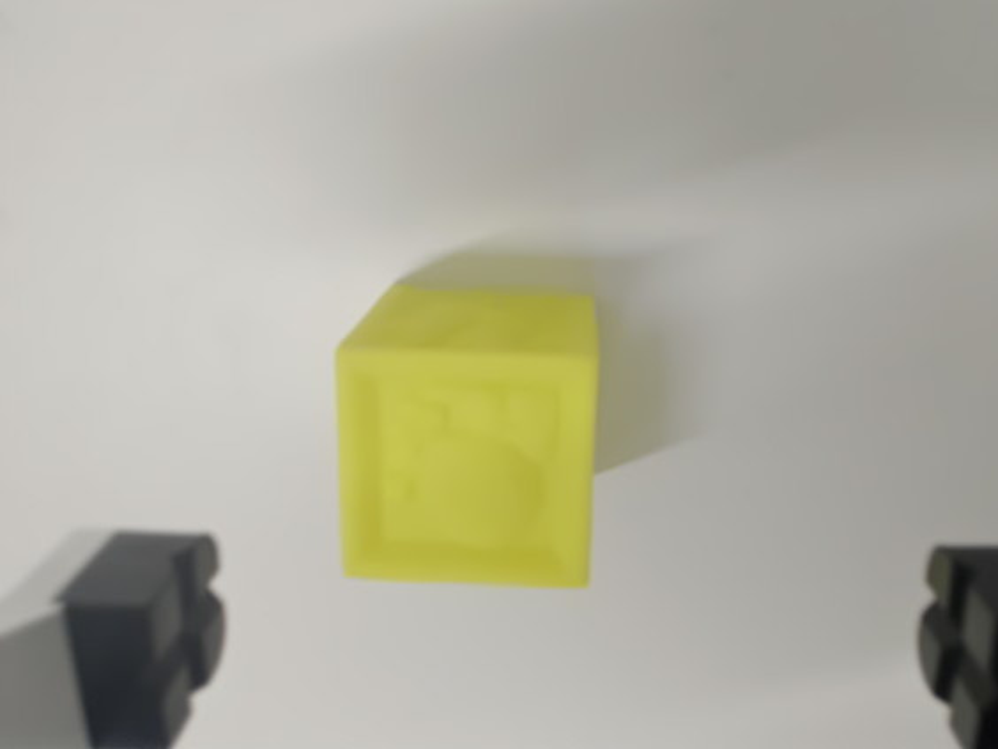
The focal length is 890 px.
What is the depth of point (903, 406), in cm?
24.0
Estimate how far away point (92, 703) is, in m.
0.089
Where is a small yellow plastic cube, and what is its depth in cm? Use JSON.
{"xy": [466, 386], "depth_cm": 18.8}
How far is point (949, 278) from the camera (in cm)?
23.0
